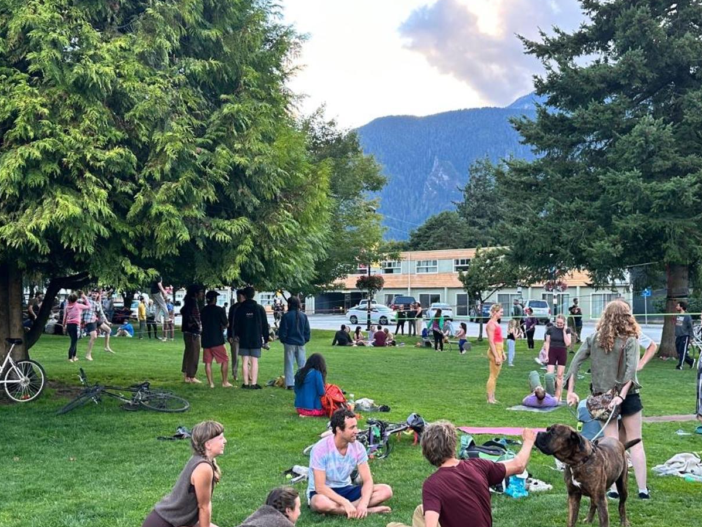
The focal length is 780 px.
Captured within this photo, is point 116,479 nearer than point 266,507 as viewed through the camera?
No

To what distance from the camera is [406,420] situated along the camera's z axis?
1075cm

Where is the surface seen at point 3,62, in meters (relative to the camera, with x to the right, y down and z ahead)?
(-4.80, -2.76, 10.92)

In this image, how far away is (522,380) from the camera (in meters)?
18.3

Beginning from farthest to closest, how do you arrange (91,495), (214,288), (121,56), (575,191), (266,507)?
(575,191) → (214,288) → (121,56) → (91,495) → (266,507)

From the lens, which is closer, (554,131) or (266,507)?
(266,507)

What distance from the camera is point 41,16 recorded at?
426 inches

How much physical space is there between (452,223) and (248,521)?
244ft

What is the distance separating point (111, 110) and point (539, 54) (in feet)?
64.7

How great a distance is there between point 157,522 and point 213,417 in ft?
22.4

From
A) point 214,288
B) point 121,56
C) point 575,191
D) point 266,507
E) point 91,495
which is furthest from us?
point 575,191

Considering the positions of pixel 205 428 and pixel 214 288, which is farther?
pixel 214 288

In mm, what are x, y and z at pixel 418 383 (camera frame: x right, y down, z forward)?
(1525, 2706, 17480)

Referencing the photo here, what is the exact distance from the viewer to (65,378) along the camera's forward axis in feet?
56.4

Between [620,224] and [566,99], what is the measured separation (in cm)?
583

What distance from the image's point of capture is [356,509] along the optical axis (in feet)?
21.6

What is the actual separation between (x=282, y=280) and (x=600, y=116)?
47.4 ft

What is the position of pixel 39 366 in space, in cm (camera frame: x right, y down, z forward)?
(-560, 185, 1393)

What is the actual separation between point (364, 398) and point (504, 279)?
57.7 feet

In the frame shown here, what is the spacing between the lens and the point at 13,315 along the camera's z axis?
14.3 m

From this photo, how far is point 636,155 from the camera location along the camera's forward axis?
2352 centimetres

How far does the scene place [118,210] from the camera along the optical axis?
11438 mm

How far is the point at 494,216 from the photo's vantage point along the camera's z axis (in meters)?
76.4
